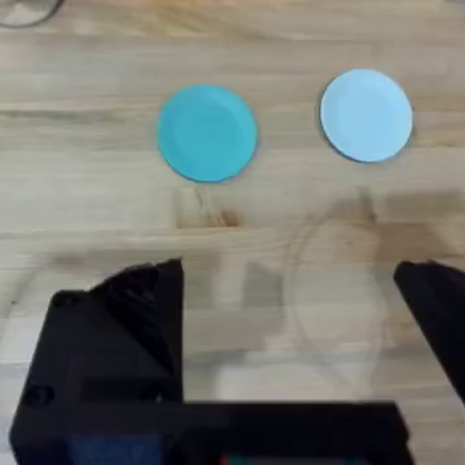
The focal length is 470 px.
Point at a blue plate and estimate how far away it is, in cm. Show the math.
Position in the image: (367, 114)
Edge pixels: (319, 115), (412, 115)
Apparent span = 412 - 319 = 93 px
Actual span ~ 11.6 cm
Distance from the camera = focal length * actual span / apparent span = 470 * 11.6 / 93 = 58.6 cm
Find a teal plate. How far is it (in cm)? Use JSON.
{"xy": [207, 133], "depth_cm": 54.1}
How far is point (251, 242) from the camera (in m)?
0.54
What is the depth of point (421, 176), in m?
0.57
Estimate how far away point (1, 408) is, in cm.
48.8
